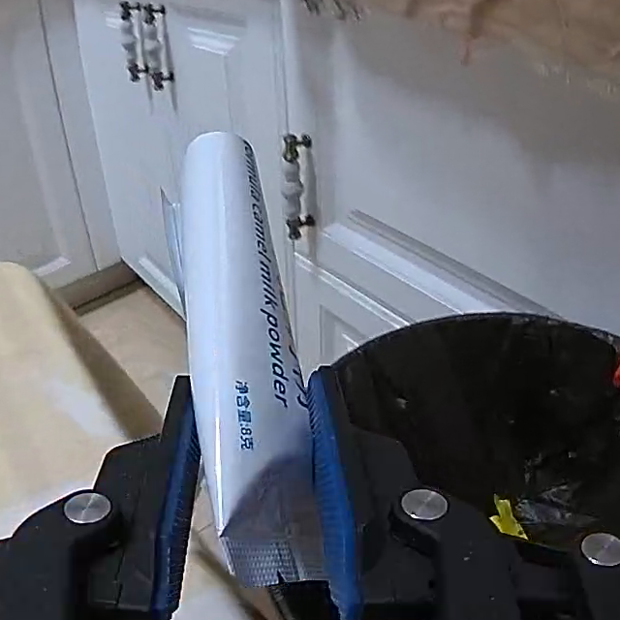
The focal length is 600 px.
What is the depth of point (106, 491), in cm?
8.3
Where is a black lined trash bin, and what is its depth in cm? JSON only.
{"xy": [511, 407], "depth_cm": 38.7}
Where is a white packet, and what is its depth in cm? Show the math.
Position in the image: (247, 385)
Edges: (189, 366), (293, 352)
Apparent size = √((293 - 189)² + (366 - 352)²) = 105 px
True size ≈ 2.0 cm
Distance = focal length · true size / apparent size = 600 · 2.0 / 105 = 11.4 cm
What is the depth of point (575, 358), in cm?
35.7
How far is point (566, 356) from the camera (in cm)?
36.2
